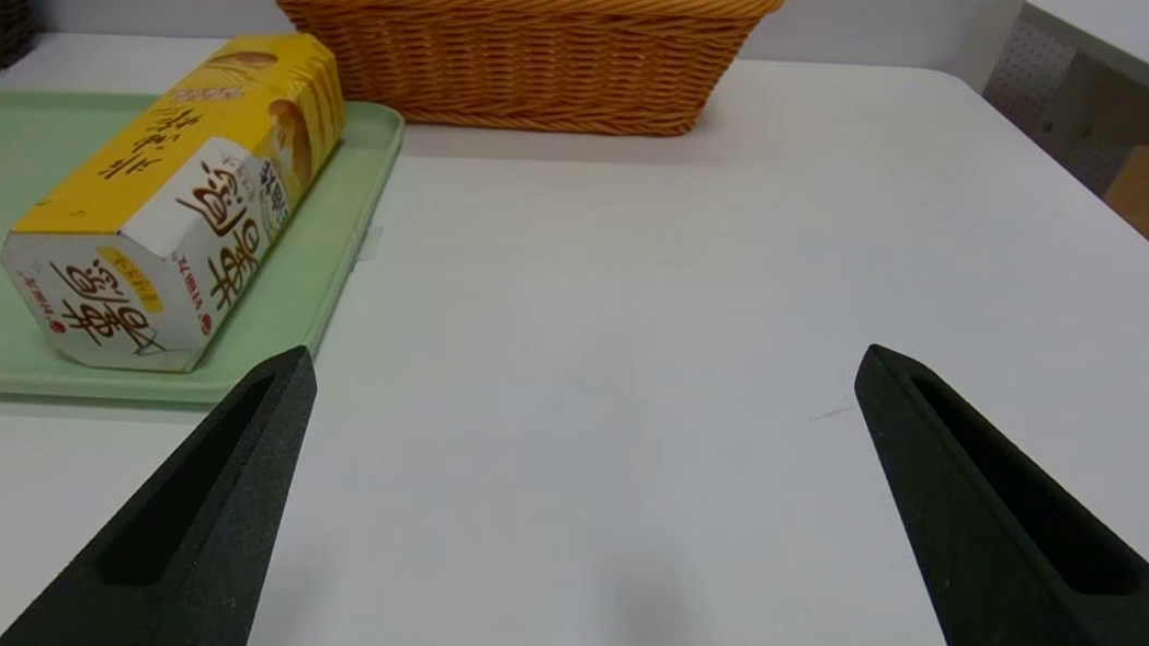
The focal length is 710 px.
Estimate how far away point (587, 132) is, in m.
0.45
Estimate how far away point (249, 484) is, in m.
0.09
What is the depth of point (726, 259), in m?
0.35
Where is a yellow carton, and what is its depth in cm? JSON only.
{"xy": [134, 250], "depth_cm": 23.2}
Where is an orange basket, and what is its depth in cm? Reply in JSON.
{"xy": [606, 67], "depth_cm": 40.9}
